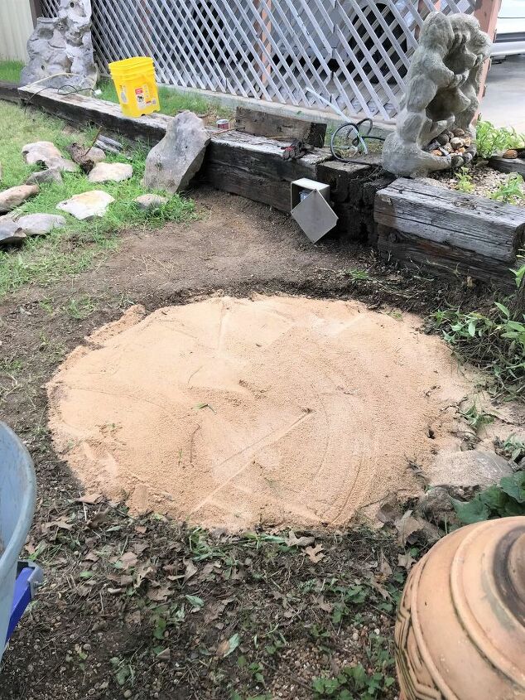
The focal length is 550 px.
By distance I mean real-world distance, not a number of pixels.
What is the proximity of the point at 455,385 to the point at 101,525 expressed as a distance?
1.68m

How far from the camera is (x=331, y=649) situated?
5.25 feet

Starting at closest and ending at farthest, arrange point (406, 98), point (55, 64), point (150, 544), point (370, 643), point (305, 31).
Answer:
point (370, 643) < point (150, 544) < point (406, 98) < point (305, 31) < point (55, 64)

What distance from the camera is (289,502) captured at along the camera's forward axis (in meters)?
2.07

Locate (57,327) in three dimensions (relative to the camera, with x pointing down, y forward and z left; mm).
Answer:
(-130, 3207, 1193)

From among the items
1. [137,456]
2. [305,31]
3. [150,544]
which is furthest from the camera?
[305,31]

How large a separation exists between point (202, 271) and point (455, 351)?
177 cm

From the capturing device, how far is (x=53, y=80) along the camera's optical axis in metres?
7.53

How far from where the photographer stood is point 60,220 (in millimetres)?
4410

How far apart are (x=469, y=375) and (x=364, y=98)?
3.48 metres

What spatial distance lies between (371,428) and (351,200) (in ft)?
6.43

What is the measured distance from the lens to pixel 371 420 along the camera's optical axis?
7.90ft

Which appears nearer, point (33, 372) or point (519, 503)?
point (519, 503)

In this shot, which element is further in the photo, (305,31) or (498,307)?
(305,31)

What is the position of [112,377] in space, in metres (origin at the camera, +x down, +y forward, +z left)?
(0.14, 2.76, 0.75)

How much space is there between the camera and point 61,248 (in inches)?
161

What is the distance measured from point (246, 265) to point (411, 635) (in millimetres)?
2935

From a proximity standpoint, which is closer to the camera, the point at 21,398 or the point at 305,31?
the point at 21,398

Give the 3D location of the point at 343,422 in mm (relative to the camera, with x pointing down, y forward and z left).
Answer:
(318, 2402, -352)

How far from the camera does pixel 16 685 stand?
5.05ft

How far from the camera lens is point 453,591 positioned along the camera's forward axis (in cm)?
110

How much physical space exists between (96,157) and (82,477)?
168 inches

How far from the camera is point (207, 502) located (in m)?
2.09
